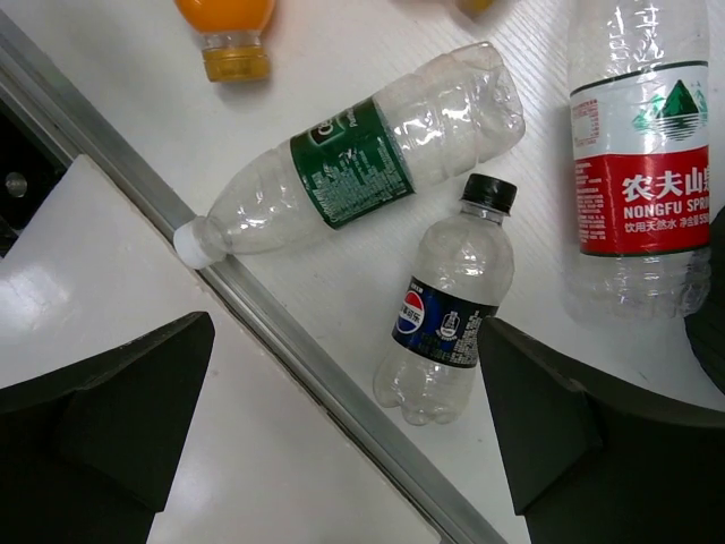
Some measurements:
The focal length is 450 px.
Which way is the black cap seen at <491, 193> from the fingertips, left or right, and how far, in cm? right 7.9 cm
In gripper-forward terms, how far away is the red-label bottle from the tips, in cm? around 9.8 cm
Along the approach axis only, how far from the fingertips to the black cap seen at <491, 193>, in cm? around 11.8 cm
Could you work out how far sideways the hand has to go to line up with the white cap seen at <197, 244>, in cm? left 10.0 cm
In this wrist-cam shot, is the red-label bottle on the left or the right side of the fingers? right
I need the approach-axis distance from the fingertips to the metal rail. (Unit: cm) around 9.7 cm
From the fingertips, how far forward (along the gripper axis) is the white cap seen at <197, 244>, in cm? around 11.3 cm
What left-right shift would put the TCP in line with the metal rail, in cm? left 4.6 cm
